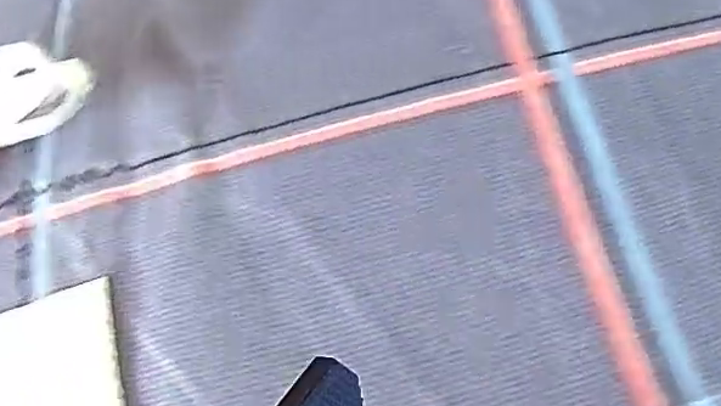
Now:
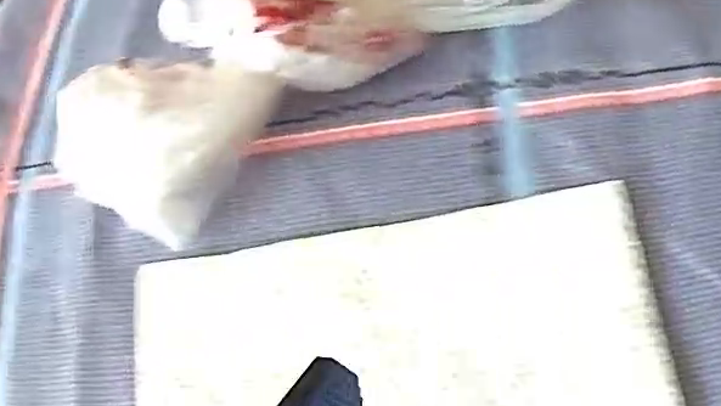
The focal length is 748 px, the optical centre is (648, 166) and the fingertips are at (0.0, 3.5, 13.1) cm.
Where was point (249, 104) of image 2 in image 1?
out of view
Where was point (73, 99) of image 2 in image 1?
out of view
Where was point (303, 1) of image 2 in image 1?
out of view
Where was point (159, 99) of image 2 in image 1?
out of view
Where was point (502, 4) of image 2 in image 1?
[21, 120]
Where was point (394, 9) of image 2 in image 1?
out of view
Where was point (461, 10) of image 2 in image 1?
out of view
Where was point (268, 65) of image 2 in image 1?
out of view
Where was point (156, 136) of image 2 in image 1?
out of view
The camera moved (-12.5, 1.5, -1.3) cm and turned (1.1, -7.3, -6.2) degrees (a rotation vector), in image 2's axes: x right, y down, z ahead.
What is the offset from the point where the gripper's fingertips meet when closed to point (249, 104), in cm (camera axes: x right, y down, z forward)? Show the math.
In image 1: out of view, so can't triangulate
Estimated depth ≈ 18.0 cm
Right of the camera ≈ -10.7 cm
Down from the camera ≈ -1.7 cm
From the fingertips = (right, down, depth) - fingertips = (-10.7, -1.7, 18.0) - (0.0, 3.5, 13.1) = (-10.7, -5.2, 4.9) cm
Between the fingers? no
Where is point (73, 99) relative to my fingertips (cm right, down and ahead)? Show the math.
In image 1: out of view, so can't triangulate
Estimated depth ≈ 15.6 cm
Right of the camera ≈ -15.4 cm
Down from the camera ≈ -1.8 cm
From the fingertips = (right, down, depth) - fingertips = (-15.4, -1.8, 15.6) - (0.0, 3.5, 13.1) = (-15.4, -5.3, 2.5) cm
Between the fingers? no
